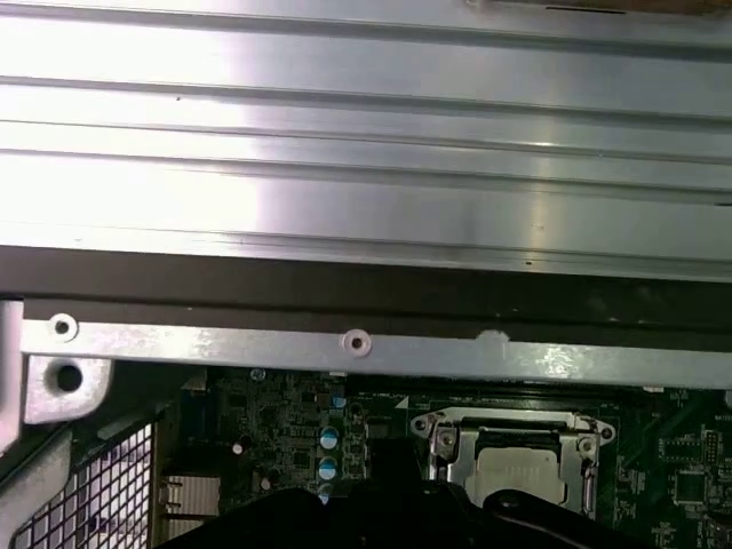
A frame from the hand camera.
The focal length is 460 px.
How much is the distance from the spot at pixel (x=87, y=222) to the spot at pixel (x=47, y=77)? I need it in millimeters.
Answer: Roughly 83 millimeters.
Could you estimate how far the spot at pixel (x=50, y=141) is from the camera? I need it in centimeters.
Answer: The camera is 24.7 centimeters from the spot at pixel (x=50, y=141).
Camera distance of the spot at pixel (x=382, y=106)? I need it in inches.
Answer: The camera is 9.8 inches from the spot at pixel (x=382, y=106).
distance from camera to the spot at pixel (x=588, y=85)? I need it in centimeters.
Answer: 24.8 centimeters from the camera.
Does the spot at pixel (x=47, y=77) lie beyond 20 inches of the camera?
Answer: no
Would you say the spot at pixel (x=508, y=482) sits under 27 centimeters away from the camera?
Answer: yes
